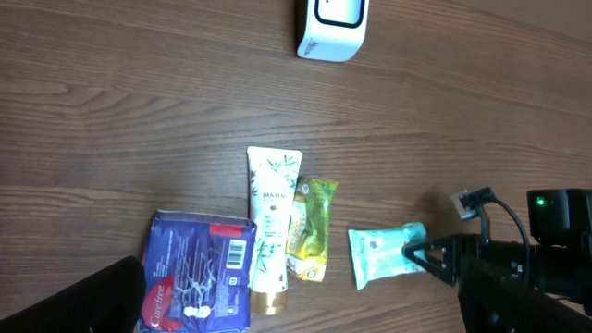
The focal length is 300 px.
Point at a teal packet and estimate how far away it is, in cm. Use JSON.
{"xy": [381, 262], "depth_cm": 45.9}
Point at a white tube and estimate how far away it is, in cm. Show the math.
Location: (274, 163)
Opposite edges: (274, 149), (274, 314)
Size in pixels = 314 - 149 = 165 px
True size ≈ 21.3 cm
Distance = focal length × true size / size in pixels = 300 × 21.3 / 165 = 38.7 cm
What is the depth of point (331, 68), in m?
0.469
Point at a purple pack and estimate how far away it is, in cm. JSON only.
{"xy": [198, 253], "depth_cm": 33.5}
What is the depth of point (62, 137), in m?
0.353
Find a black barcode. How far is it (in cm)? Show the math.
Location: (237, 248)
Opposite edges: (234, 268), (238, 239)
Size in pixels = √((238 - 234)² + (268 - 239)²) = 29 px
True size ≈ 3.4 cm
Distance = focal length × true size / size in pixels = 300 × 3.4 / 29 = 35.2 cm
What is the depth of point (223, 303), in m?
0.340
